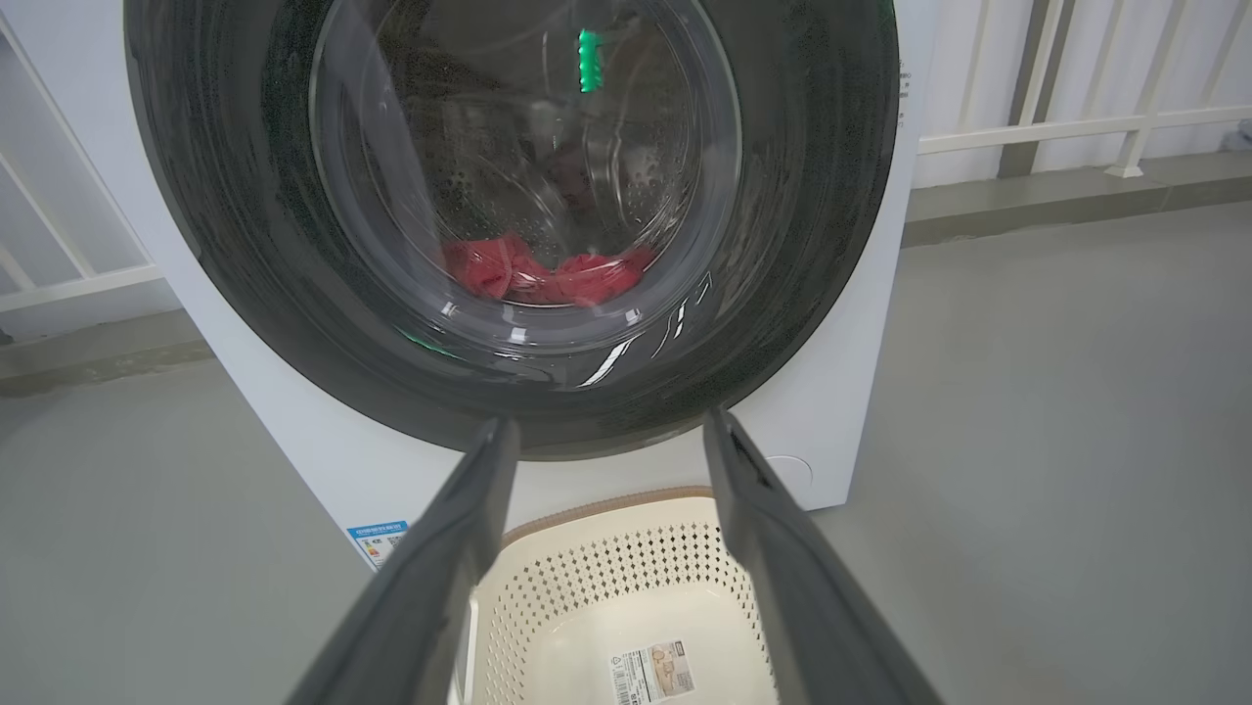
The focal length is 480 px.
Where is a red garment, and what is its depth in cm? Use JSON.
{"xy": [493, 265], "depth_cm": 45.5}
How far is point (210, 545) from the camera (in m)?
0.655
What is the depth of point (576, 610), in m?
0.522
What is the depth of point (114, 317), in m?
1.055
